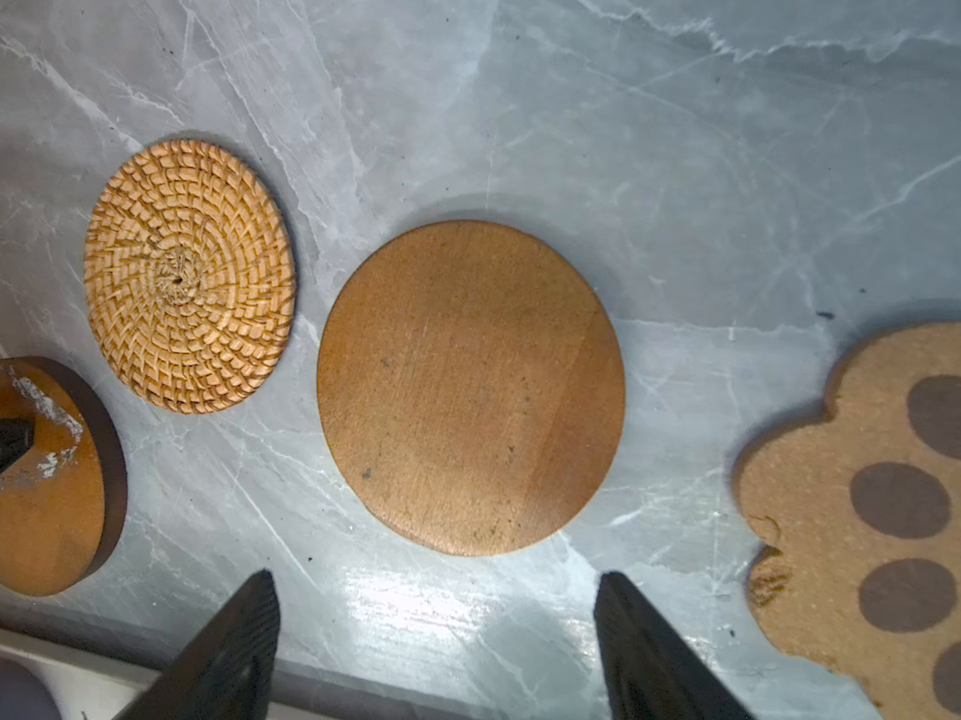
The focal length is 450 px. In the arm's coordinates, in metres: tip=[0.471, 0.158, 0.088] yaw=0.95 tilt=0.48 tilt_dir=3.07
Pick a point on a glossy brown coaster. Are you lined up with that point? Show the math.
Glossy brown coaster: at (469, 364)
Spot straight below the gripper: (496, 488)
Offset right in the image ≈ -0.009 m
Offset up in the image ≈ 0.040 m
Image right, in the arm's axes = (cos(yaw), sin(yaw)) = (cos(0.95), sin(0.95)) = (0.582, 0.813)
Image up, in the arm's axes = (-sin(yaw), cos(yaw)) = (-0.813, 0.582)
Move = offset right · image right + offset up · image up = -0.009 · (0.582, 0.813) + 0.040 · (-0.813, 0.582) = (-0.038, 0.016) m
New position = tip + move = (0.471, 0.158) + (-0.038, 0.016) = (0.433, 0.174) m
Length of the move = √((-0.038)² + 0.016²) = 0.041 m
Lined up (within 0.02 m)? 0.041 ≥ 0.02, so no
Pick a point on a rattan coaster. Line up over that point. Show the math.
Rattan coaster: at (190, 265)
Spot straight below the gripper: (496, 488)
Offset right in the image ≈ -0.130 m
Offset up in the image ≈ 0.075 m
Image right, in the arm's axes = (cos(yaw), sin(yaw)) = (cos(0.95), sin(0.95)) = (0.582, 0.813)
Image up, in the arm's axes = (-sin(yaw), cos(yaw)) = (-0.813, 0.582)
Move = offset right · image right + offset up · image up = -0.130 · (0.582, 0.813) + 0.075 · (-0.813, 0.582) = (-0.137, -0.062) m
New position = tip + move = (0.471, 0.158) + (-0.137, -0.062) = (0.334, 0.096) m
Length of the move = √((-0.137)² + (-0.062)²) = 0.150 m
Lined up already (within 0.02 m)? 0.150 ≥ 0.02, so no
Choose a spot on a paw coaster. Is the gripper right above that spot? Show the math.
Paw coaster: at (922, 506)
Spot straight below the gripper: (496, 488)
Offset right in the image ≈ 0.123 m
Offset up in the image ≈ 0.005 m (measured parallel to the ground, though from here the point appears below the landing spot)
Image right, in the arm's axes = (cos(yaw), sin(yaw)) = (cos(0.95), sin(0.95)) = (0.582, 0.813)
Image up, in the arm's axes = (-sin(yaw), cos(yaw)) = (-0.813, 0.582)
Move = offset right · image right + offset up · image up = 0.123 · (0.582, 0.813) + 0.005 · (-0.813, 0.582) = (0.068, 0.103) m
New position = tip + move = (0.471, 0.158) + (0.068, 0.103) = (0.539, 0.261) m
Length of the move = √(0.068² + 0.103²) = 0.123 m
Lined up (within 0.02 m)? 0.123 ≥ 0.02, so no
